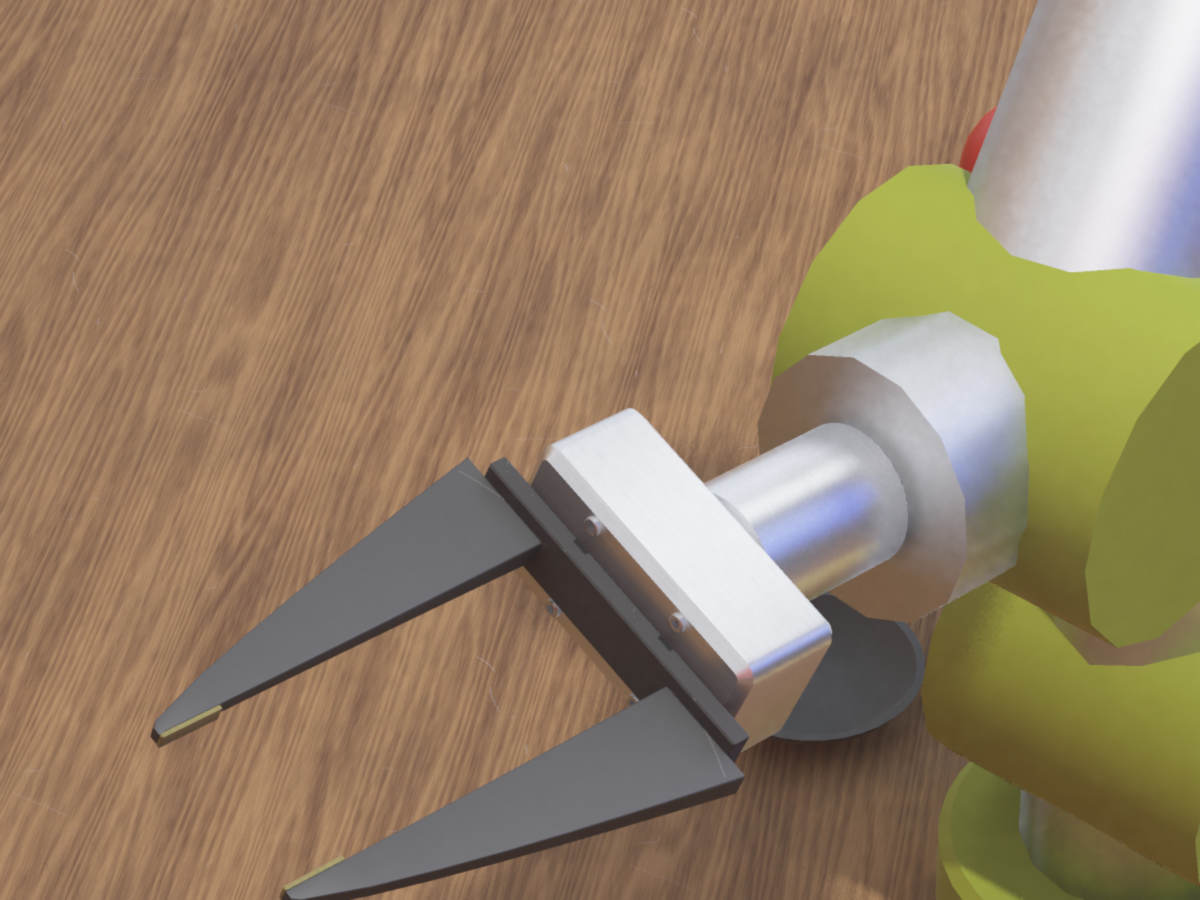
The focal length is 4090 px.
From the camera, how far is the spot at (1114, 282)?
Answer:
The spot at (1114, 282) is at a depth of 1.09 m.
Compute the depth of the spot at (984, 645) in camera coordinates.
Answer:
From the viewpoint of this photo, the spot at (984, 645) is 1.32 m away.
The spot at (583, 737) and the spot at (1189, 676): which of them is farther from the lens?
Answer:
Comparing the spot at (1189, 676) and the spot at (583, 737), the more distant object is the spot at (1189, 676).
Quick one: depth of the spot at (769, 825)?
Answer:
In camera coordinates, the spot at (769, 825) has a depth of 1.44 m.
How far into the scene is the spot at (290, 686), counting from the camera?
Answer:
The spot at (290, 686) has a depth from the camera of 1.50 m.
